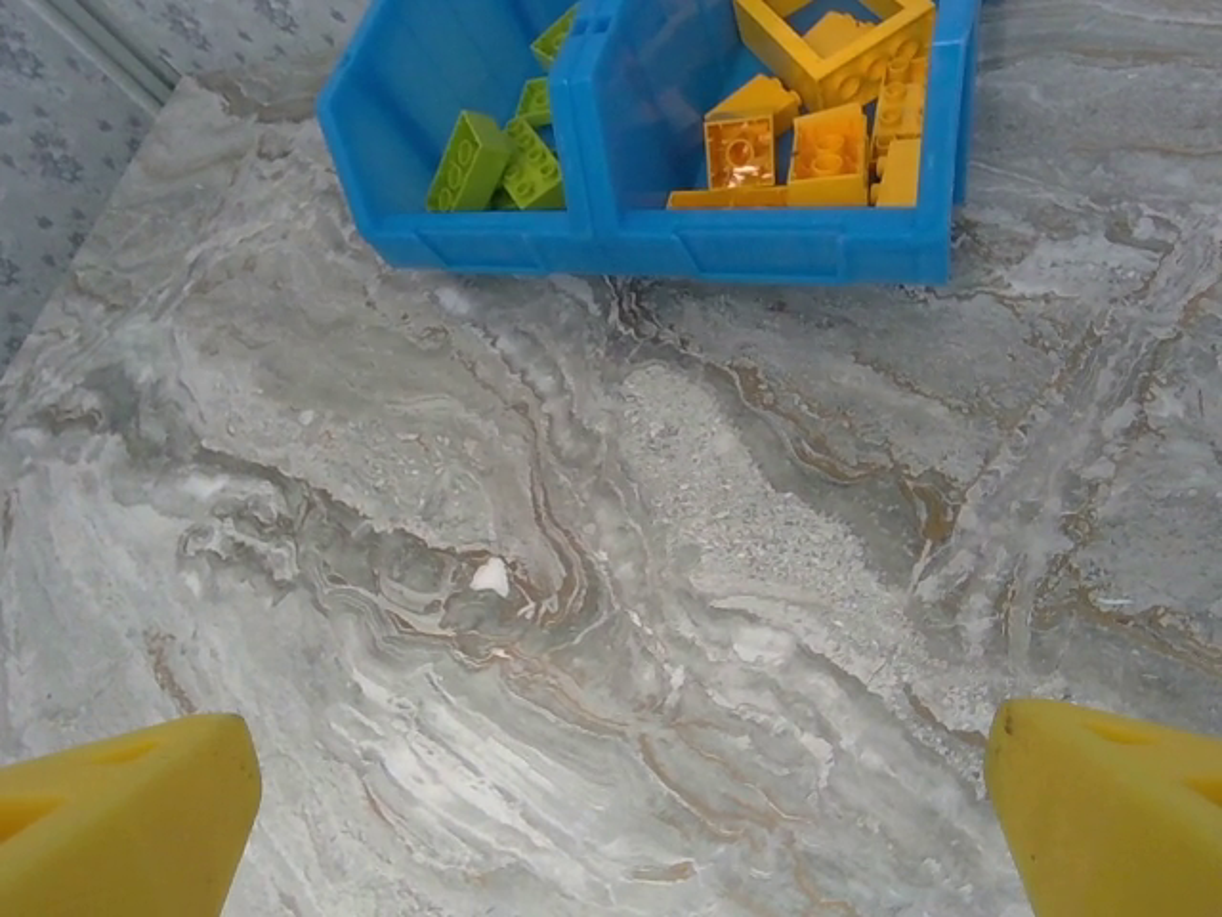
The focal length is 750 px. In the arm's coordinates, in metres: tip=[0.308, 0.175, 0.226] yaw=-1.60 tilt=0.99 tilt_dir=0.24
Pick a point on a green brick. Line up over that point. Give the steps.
Green brick: pixel (531, 106)
Going straight down, the gripper lands at: (840, 816)
Gap right in the picture ≈ -0.119 m
Gap up in the picture ≈ 0.397 m
Picture right, in the arm's axes = (cos(yaw), sin(yaw)) = (cos(-1.60), sin(-1.60)) = (-0.029, -1.000)
Picture up, in the arm's axes = (-sin(yaw), cos(yaw)) = (1.000, -0.029)
Move = gap right * picture right + gap up * picture up = -0.119 * (-0.029, -1.000) + 0.397 * (1.000, -0.029) = (0.400, 0.107) m
New position = tip + move = (0.308, 0.175) + (0.400, 0.107) = (0.708, 0.282) m
Length of the move = sqrt(0.400^2 + 0.107^2) = 0.414 m
Lined up to begin with (within 0.02 m)? 0.414 >= 0.02, so no
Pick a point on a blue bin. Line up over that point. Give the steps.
Blue bin: pixel (642, 67)
Going straight down, the gripper lands at: (840, 816)
Gap right in the picture ≈ -0.029 m
Gap up in the picture ≈ 0.309 m
Picture right, in the arm's axes = (cos(yaw), sin(yaw)) = (cos(-1.60), sin(-1.60)) = (-0.029, -1.000)
Picture up, in the arm's axes = (-sin(yaw), cos(yaw)) = (1.000, -0.029)
Move = gap right * picture right + gap up * picture up = -0.029 * (-0.029, -1.000) + 0.309 * (1.000, -0.029) = (0.310, 0.020) m
New position = tip + move = (0.308, 0.175) + (0.310, 0.020) = (0.618, 0.195) m
Length of the move = sqrt(0.310^2 + 0.020^2) = 0.311 m
Lined up to begin with (within 0.02 m)? 0.311 >= 0.02, so no
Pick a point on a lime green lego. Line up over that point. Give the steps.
Lime green lego: pixel (478, 151)
Going straight down, the gripper lands at: (840, 816)
Gap right in the picture ≈ -0.127 m
Gap up in the picture ≈ 0.318 m
Picture right, in the arm's axes = (cos(yaw), sin(yaw)) = (cos(-1.60), sin(-1.60)) = (-0.029, -1.000)
Picture up, in the arm's axes = (-sin(yaw), cos(yaw)) = (1.000, -0.029)
Move = gap right * picture right + gap up * picture up = -0.127 * (-0.029, -1.000) + 0.318 * (1.000, -0.029) = (0.322, 0.118) m
New position = tip + move = (0.308, 0.175) + (0.322, 0.118) = (0.630, 0.293) m
Length of the move = sqrt(0.322^2 + 0.118^2) = 0.343 m
Lined up to begin with (within 0.02 m)? 0.343 >= 0.02, so no
